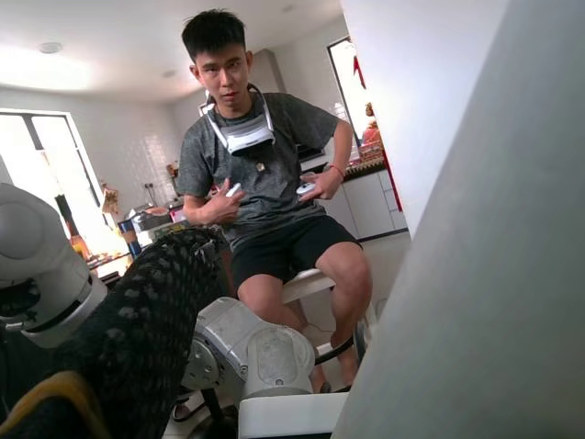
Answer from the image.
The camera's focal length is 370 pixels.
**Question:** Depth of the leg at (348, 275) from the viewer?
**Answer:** Approximately 1.017 metres.

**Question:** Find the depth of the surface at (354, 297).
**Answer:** 1.009 metres, roughly.

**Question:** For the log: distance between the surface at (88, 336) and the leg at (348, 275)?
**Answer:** Straight line: 0.980 metres.

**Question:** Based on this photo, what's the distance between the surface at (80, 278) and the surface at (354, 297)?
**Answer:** Close to 0.794 metres.

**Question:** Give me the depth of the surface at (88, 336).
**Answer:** Estimated at 0.065 metres.

